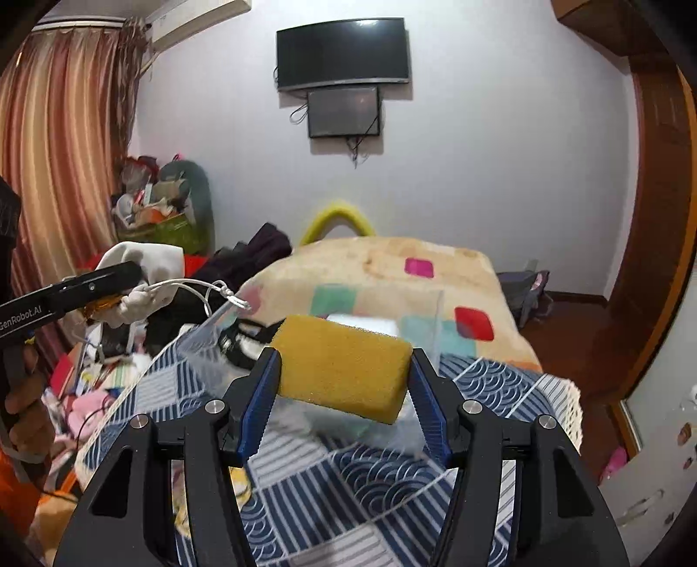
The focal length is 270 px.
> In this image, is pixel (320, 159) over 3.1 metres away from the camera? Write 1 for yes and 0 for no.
0
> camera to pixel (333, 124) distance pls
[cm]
About 125.3 centimetres from the camera.
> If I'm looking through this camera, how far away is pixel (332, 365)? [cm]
About 10.9 centimetres from the camera.
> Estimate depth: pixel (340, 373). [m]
About 0.106 metres from the camera.
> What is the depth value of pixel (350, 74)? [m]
Somewhere near 1.089 metres.
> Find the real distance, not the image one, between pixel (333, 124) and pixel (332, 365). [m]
1.465 metres or so.
